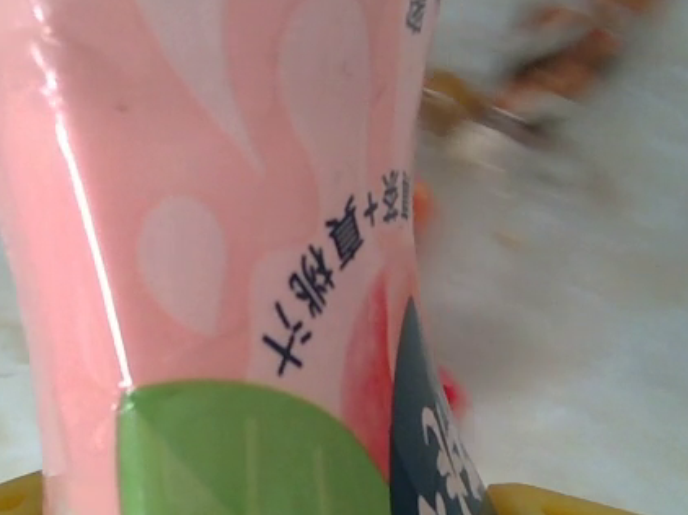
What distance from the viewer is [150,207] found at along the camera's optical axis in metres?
0.059

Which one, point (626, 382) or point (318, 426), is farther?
point (626, 382)

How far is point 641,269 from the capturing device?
33.6 cm

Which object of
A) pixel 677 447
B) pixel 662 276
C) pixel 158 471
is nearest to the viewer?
pixel 158 471

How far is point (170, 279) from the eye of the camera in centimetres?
5.9

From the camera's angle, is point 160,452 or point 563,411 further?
point 563,411

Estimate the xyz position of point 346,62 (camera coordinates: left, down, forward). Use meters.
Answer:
(0.000, -0.021, 0.070)

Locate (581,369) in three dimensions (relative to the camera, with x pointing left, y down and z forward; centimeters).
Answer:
(-11.4, 5.4, 31.7)

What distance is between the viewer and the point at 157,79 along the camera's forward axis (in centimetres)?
5.9

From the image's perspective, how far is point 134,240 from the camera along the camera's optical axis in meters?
0.058

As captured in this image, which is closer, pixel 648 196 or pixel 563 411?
pixel 563 411

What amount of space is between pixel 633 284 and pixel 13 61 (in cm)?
32.8

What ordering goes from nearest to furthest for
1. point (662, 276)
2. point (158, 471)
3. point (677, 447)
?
point (158, 471), point (677, 447), point (662, 276)

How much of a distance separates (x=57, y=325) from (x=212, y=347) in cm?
1.6

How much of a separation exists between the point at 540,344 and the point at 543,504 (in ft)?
0.827

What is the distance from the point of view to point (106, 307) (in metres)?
0.058

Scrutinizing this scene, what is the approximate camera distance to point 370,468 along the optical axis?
0.067m

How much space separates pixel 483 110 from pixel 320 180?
30.1 cm

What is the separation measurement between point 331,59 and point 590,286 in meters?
0.297

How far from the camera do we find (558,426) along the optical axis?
30.7 cm

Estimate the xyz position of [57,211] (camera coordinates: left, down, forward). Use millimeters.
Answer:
(27, -4, 59)

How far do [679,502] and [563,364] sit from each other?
7.5cm

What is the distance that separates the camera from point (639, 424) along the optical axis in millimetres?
304
